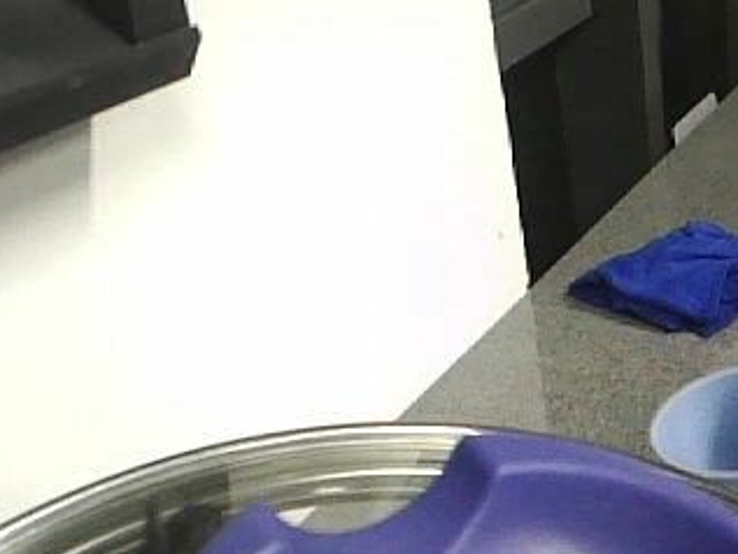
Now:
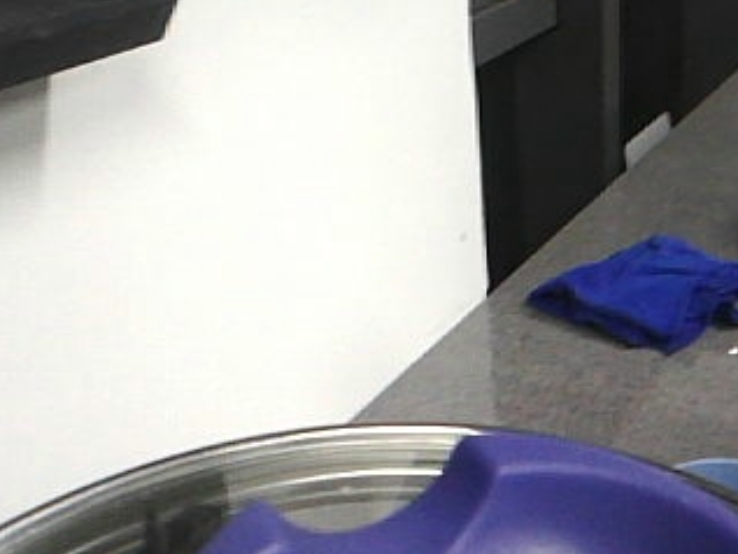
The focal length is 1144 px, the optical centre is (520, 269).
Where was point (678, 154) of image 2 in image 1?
[715, 138]
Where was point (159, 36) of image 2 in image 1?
[186, 72]
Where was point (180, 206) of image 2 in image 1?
[220, 227]
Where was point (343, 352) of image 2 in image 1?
[387, 355]
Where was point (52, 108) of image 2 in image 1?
[93, 146]
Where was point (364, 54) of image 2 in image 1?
[389, 69]
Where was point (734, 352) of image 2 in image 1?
out of view
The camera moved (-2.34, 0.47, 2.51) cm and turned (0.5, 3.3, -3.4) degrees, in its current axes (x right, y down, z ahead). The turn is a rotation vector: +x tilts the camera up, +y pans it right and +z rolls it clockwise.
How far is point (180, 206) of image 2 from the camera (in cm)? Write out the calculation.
Same point in image 1: (220, 227)
Lens distortion: small
Corrected for the turn = (220, 227) rotated by (-0.5, -3.3, 3.4) degrees = (151, 216)
Parallax in x = 151 - 180 = -29 px
Pixels from centre = 151 - 520 = -369 px
Depth = (focal length × move right - pixels from centre × move ahead) / parallax = (1144 × (-2.34) - (-369) × 2.51) / (-29) = (-2676.96 - (-926.19)) / (-29) = -1750.77 / (-29) = 60.4 cm
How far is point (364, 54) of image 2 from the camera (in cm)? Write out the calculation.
Same point in image 1: (389, 69)
Lens distortion: small
Corrected for the turn = (389, 69) rotated by (-0.5, -3.3, 3.4) degrees = (334, 68)
Parallax in x = 334 - 364 = -30 px
Pixels from centre = 334 - 520 = -186 px
Depth = (focal length × move right - pixels from centre × move ahead) / parallax = (1144 × (-2.34) - (-186) × 2.51) / (-30) = (-2676.96 - (-466.86)) / (-30) = -2210.1 / (-30) = 73.7 cm
